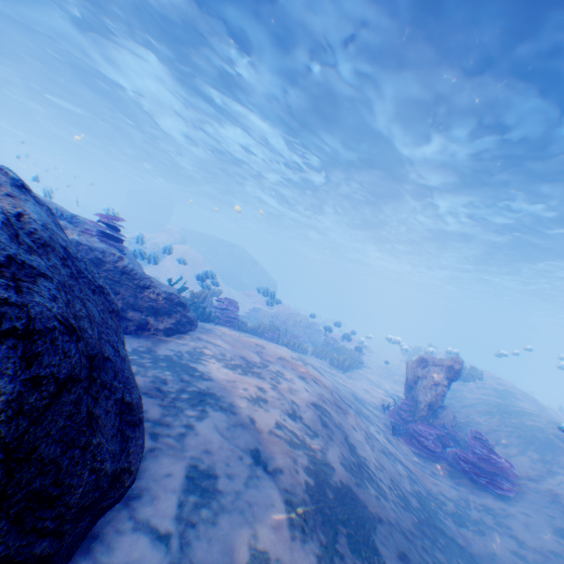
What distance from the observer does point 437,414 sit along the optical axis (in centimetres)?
1009

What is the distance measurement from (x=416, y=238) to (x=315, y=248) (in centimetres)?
2934

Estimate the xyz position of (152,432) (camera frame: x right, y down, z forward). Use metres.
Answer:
(-1.47, 1.70, 3.18)

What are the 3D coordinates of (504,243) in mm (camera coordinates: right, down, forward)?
(19036, -3279, 24125)

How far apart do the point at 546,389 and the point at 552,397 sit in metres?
16.6

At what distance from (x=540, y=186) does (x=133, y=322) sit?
20052mm

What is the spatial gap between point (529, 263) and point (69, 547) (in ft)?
116

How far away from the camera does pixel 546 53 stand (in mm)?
8617

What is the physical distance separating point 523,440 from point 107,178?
69.6 m

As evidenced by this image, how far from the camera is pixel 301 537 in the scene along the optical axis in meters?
2.77

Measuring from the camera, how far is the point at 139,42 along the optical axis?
14.1m

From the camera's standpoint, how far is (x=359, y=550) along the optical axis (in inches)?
119

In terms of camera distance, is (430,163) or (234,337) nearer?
(234,337)

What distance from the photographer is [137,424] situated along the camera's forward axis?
2.35 metres

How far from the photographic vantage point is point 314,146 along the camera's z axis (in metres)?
18.5

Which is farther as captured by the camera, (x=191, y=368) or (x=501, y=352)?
(x=501, y=352)

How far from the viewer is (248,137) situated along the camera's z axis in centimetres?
2022

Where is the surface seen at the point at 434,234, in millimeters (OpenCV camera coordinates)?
(14900, -4621, 27641)

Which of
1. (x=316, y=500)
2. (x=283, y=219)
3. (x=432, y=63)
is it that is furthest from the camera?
(x=283, y=219)

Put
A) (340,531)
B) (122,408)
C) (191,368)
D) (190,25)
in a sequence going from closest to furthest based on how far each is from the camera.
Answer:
(122,408) → (340,531) → (191,368) → (190,25)

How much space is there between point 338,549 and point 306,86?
15935 mm

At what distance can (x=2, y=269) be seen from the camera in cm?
132
